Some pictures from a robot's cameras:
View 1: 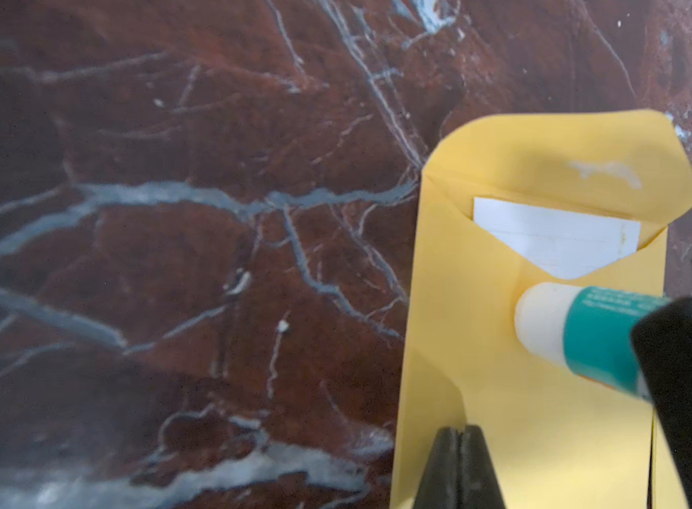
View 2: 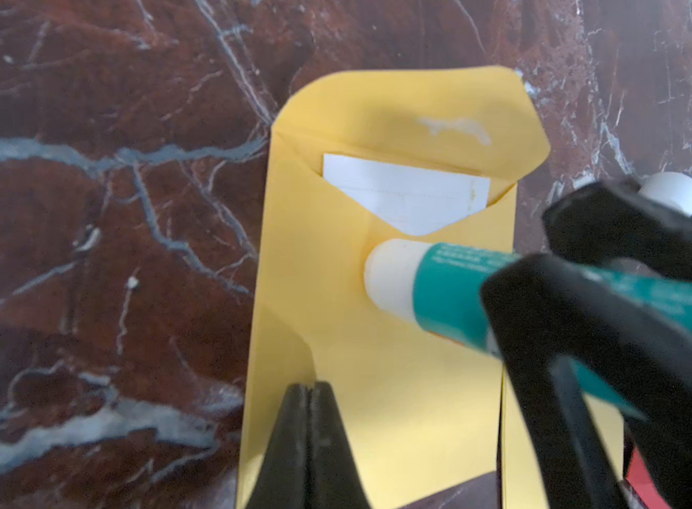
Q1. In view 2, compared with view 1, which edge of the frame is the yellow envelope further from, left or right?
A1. Right.

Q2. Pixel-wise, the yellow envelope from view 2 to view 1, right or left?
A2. Right.

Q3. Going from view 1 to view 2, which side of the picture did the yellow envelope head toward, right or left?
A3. Left.

